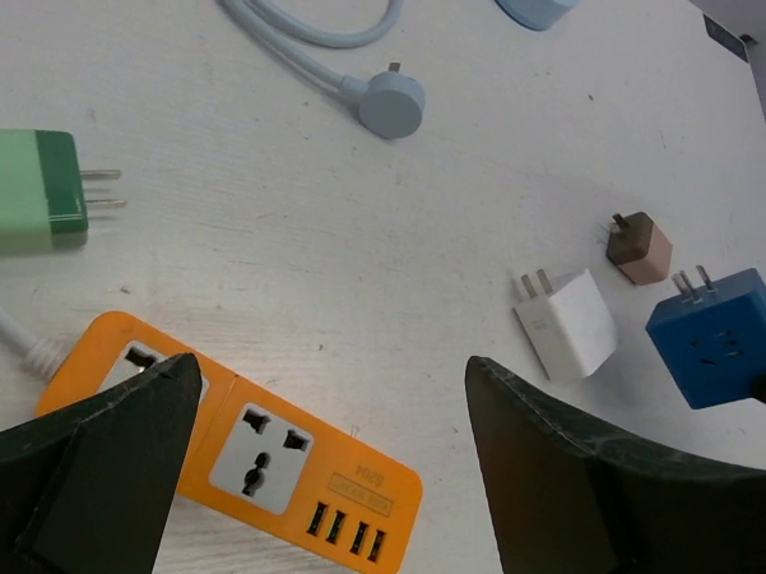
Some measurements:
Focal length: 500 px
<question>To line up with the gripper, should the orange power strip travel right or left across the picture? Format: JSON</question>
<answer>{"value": "right"}</answer>
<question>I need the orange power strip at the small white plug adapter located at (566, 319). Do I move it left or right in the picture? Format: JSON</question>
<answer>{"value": "right"}</answer>
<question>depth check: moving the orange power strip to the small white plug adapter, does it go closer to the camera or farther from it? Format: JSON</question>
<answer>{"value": "farther"}</answer>
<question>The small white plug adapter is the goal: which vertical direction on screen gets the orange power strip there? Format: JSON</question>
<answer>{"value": "up"}</answer>
